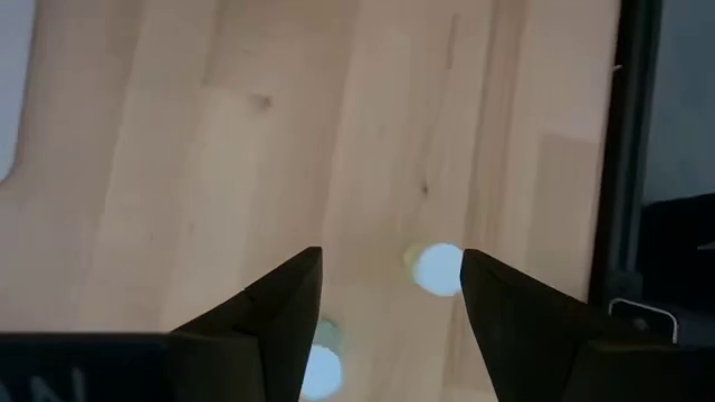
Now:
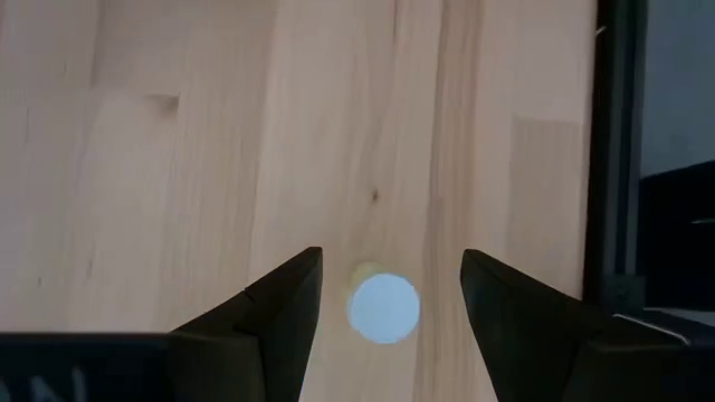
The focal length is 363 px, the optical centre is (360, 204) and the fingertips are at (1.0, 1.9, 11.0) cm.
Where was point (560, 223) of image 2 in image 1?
[574, 226]
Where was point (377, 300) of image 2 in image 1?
[438, 264]
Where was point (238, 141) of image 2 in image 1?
[317, 137]
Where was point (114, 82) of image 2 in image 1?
[223, 81]
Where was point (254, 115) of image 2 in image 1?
[331, 117]
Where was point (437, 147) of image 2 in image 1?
[478, 154]
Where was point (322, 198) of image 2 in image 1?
[382, 188]
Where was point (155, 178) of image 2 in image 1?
[249, 163]
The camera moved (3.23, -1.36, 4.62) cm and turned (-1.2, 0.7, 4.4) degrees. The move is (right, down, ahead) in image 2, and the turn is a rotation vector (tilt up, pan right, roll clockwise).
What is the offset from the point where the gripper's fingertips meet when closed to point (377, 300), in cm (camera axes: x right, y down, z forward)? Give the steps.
Match in image 1: (438, 264)
Lens distortion: small
With the camera's turn undone = (438, 264) rotated by (1.2, -0.7, -4.4) degrees = (437, 250)
Disparity in x = 437 - 377 = 60 px
Pixels from centre = 437 - 360 = 77 px
Depth = (focal length * move right - pixels from centre * move ahead) / disparity = (363 * 3.23 - 77 * 4.62) / 60 = (1172.49 - 355.74) / 60 = 816.75 / 60 = 13.6 cm
Right of the camera = (x - centre x) * depth / focal length = (377 - 360) * 13.6 / 363 = 0.6 cm
Down from the camera = (y - centre y) * depth / focal length = (300 - 204) * 13.6 / 363 = 3.6 cm
Offset = (right, down, depth) - fingertips = (0.6, 3.6, 13.6) - (1.0, 1.9, 11.0) = (-0.4, 1.7, 2.6) cm
Between the fingers? no
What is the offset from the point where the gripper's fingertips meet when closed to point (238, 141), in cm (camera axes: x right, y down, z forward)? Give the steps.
Match in image 1: (317, 137)
Lens distortion: small
With the camera's turn undone = (317, 137) rotated by (1.2, -0.7, -4.4) degrees = (307, 133)
Disparity in x = 307 - 238 = 69 px
Pixels from centre = 307 - 360 = -53 px
Depth = (focal length * move right - pixels from centre * move ahead) / disparity = (363 * 3.23 - (-53) * 4.62) / 69 = (1172.49 - (-244.86)) / 69 = 1417.35 / 69 = 20.5 cm
Right of the camera = (x - centre x) * depth / focal length = (238 - 360) * 20.5 / 363 = -6.9 cm
Down from the camera = (y - centre y) * depth / focal length = (141 - 204) * 20.5 / 363 = -3.6 cm
Offset = (right, down, depth) - fingertips = (-6.9, -3.6, 20.5) - (1.0, 1.9, 11.0) = (-7.9, -5.5, 9.5) cm
Between the fingers? no
